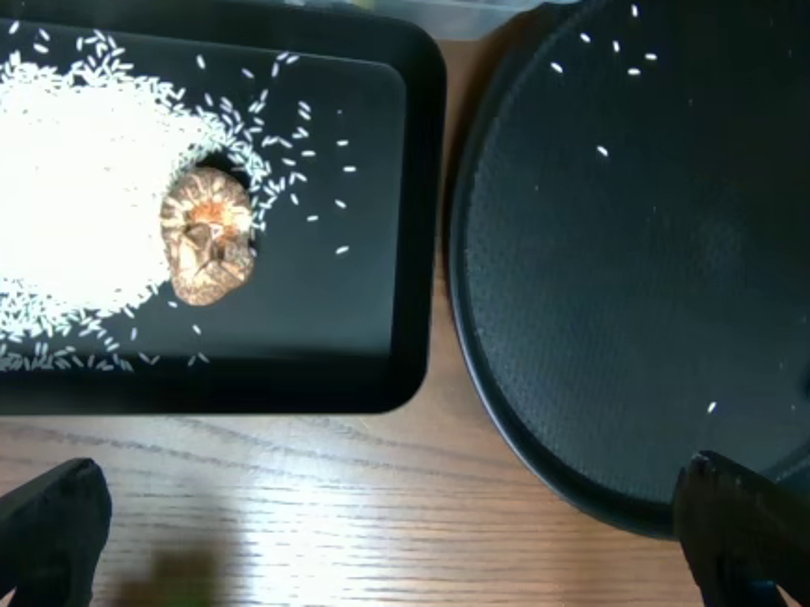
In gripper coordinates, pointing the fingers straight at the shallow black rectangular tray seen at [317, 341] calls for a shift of 1.6 inches to the left and 4.0 inches down.
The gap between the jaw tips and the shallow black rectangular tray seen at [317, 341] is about 9.1 inches.
